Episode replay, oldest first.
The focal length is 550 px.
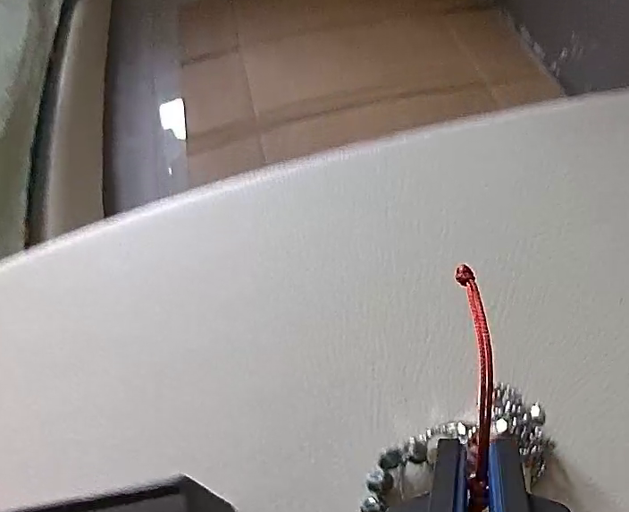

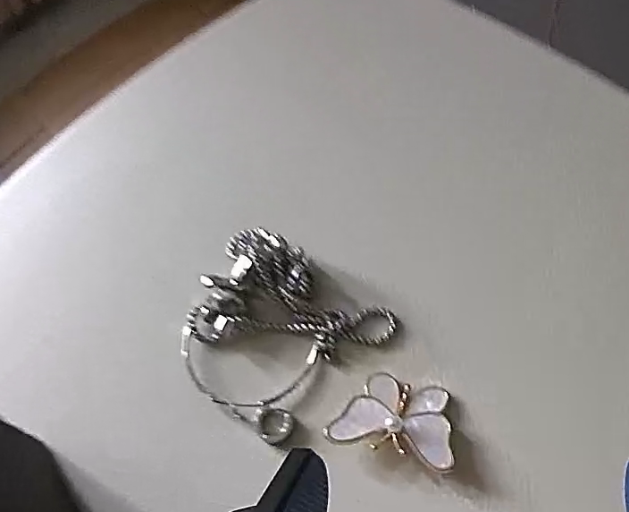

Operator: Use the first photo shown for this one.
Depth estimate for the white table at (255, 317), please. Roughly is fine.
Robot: 0.23 meters
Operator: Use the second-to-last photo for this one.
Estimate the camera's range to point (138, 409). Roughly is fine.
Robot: 0.22 meters
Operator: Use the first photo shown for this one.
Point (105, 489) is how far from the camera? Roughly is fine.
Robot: 0.20 meters
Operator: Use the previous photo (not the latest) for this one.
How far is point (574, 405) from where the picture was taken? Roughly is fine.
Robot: 0.19 meters
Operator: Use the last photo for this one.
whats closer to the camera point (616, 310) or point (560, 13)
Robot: point (616, 310)
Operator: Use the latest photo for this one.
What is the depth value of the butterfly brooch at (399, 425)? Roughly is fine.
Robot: 0.17 meters
